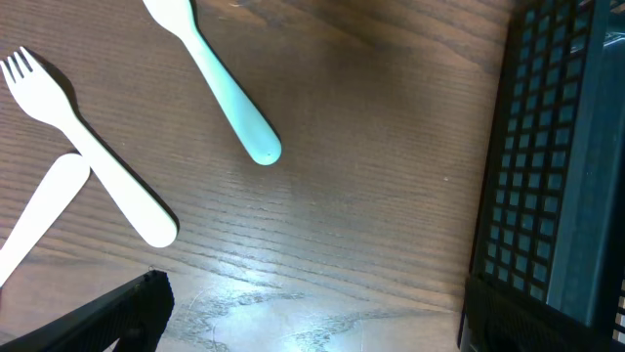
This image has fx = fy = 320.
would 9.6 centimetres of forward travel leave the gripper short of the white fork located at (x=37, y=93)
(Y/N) Y
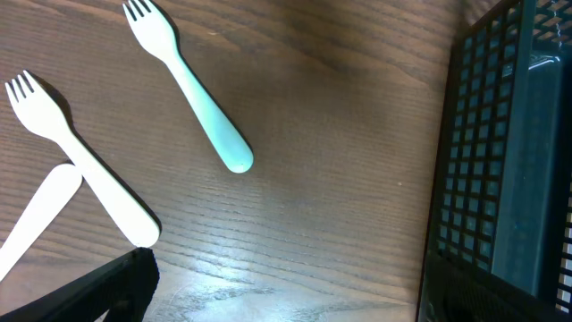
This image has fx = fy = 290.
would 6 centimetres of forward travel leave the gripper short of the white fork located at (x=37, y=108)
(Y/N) Y
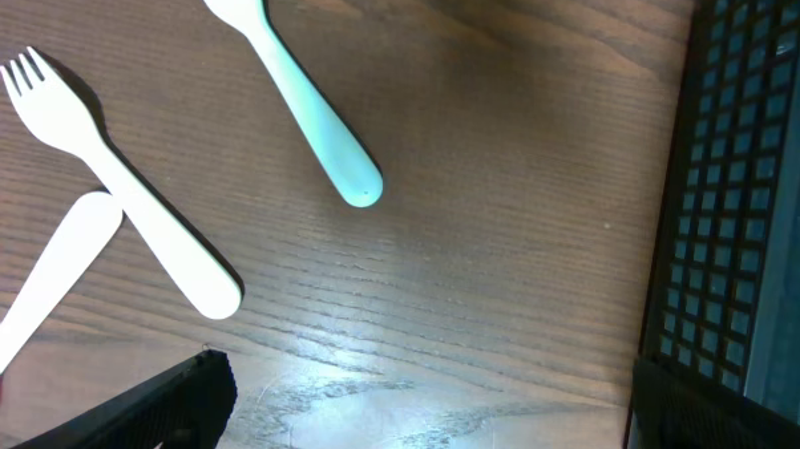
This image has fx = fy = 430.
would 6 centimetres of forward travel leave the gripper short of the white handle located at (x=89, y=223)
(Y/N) Y
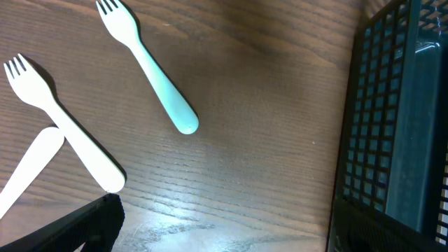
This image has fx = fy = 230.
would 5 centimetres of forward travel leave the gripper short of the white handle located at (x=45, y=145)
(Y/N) Y
